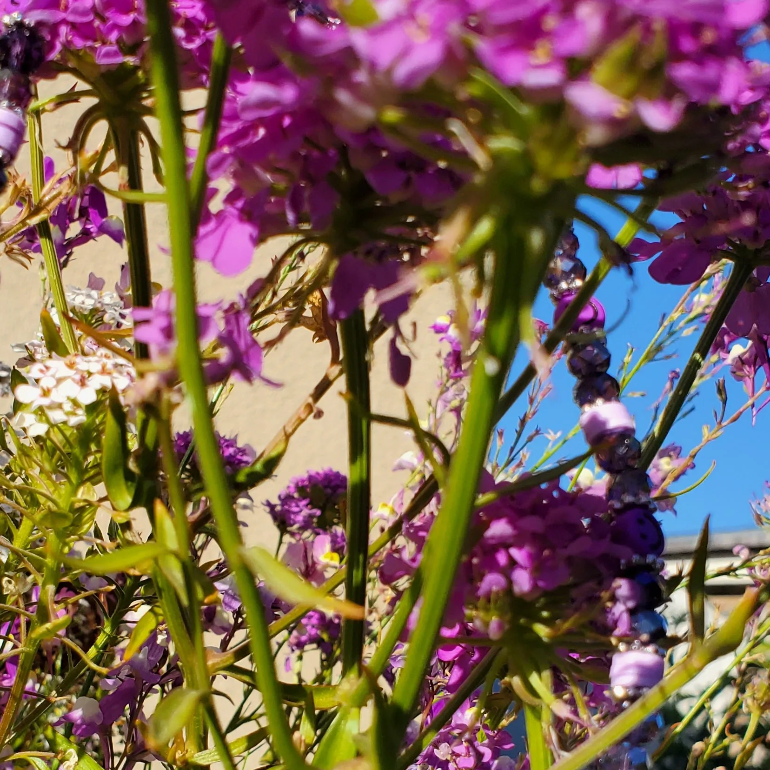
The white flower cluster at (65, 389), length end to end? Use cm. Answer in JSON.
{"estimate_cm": 2.2}
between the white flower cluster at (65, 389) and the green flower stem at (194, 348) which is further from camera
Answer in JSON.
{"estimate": "white flower cluster"}
